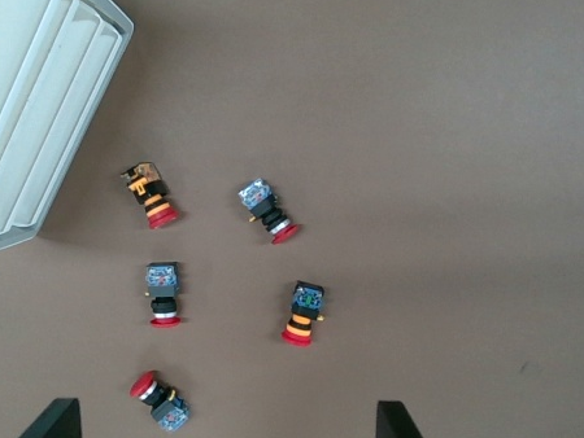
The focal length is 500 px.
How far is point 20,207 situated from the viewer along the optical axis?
1.785 feet

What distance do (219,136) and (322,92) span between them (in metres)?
0.133

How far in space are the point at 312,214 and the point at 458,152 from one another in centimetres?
19.3

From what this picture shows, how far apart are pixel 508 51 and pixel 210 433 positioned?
606 mm

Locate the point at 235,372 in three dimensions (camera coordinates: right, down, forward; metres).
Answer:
(-0.074, 0.201, 0.644)

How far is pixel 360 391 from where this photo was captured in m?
0.658

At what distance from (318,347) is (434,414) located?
182mm

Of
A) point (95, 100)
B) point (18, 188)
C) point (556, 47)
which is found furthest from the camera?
point (556, 47)

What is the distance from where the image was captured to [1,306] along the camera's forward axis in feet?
2.016

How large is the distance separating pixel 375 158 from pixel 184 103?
9.40 inches

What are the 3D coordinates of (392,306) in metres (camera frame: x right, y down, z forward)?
(0.127, 0.112, 0.646)

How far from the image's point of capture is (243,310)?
0.634 metres

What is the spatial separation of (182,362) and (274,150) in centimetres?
29.5

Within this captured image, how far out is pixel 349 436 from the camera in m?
0.665

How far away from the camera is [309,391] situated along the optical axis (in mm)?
654

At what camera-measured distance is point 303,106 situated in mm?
608

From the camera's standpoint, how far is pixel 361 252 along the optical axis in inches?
24.98

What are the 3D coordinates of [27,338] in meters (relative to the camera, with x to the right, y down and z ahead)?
(-0.342, 0.155, 0.622)

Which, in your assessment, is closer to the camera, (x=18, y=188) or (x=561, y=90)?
(x=18, y=188)

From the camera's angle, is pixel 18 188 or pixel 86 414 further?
pixel 86 414

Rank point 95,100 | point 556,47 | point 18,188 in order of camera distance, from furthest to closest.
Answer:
point 556,47
point 95,100
point 18,188

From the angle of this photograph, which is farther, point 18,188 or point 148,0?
point 148,0

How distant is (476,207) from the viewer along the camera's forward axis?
0.637 meters
